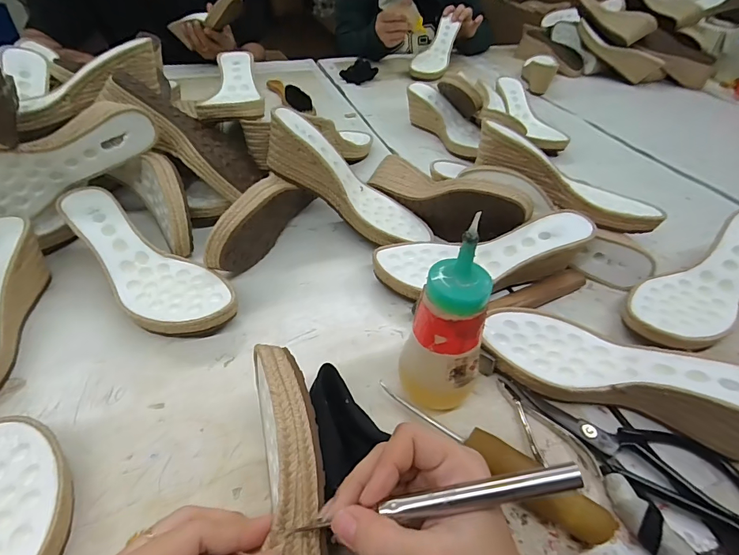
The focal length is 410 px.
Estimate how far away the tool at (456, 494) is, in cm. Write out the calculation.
Edges: (293, 532), (582, 474)
True size across the view ≈ 15.3 cm
Apparent size = √((582 - 293)² + (532 - 474)²) = 295 px
Distance = focal length · true size / apparent size = 410 · 15.3 / 295 = 21.3 cm
